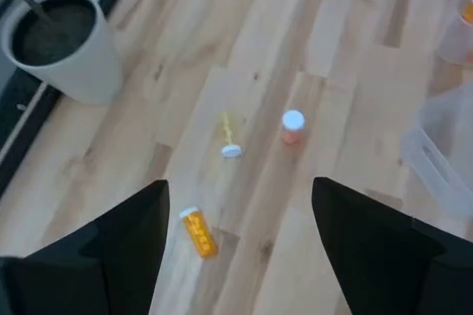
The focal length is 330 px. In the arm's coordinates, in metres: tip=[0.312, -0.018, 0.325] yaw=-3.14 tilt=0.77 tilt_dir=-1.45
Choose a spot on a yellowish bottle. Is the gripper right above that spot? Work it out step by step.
Yellowish bottle: at (190, 217)
Going straight down, the gripper lands at: (249, 259)
Offset right in the picture ≈ -0.074 m
Offset up in the picture ≈ 0.051 m
Picture right, in the arm's axes = (cos(yaw), sin(yaw)) = (cos(-3.14), sin(-3.14)) = (-1.000, -0.002)
Picture up, in the arm's axes = (-sin(yaw), cos(yaw)) = (0.002, -1.000)
Move = offset right × picture right + offset up × picture up = -0.074 × (-1.000, -0.002) + 0.051 × (0.002, -1.000) = (0.074, -0.051) m
Target = tip + move = (0.312, -0.018) + (0.074, -0.051) = (0.386, -0.069) m
Length of the move = √(0.074² + (-0.051)²) = 0.090 m
Lined up (within 0.02 m)? 0.090 ≥ 0.02, so no
